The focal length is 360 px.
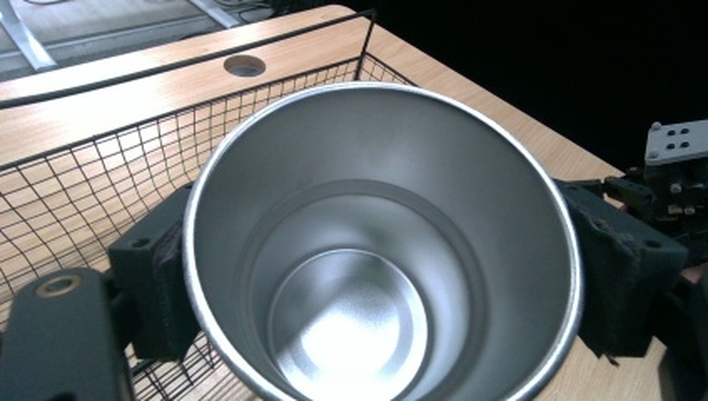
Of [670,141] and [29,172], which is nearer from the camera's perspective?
[670,141]

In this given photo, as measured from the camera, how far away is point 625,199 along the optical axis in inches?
12.77

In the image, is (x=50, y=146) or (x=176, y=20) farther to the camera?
(x=176, y=20)

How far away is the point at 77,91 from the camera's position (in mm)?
184

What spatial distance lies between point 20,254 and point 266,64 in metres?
0.315

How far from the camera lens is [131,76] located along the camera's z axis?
199mm

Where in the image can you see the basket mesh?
[75,176]

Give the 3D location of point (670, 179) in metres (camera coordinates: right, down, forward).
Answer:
(0.220, -0.015, 0.250)

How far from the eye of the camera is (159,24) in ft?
5.543

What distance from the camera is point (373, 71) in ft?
1.568

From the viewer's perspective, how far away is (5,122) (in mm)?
321

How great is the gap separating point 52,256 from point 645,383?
44.2 cm

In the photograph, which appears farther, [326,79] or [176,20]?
[176,20]

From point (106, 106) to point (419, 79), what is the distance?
372 millimetres

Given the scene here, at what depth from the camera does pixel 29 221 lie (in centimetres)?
26.5

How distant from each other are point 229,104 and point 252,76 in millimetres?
74

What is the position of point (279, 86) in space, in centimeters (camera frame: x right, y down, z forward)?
(-8.8, -13.5, 42.7)

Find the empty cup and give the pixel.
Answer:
(376,251)

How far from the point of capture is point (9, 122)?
1.056 feet
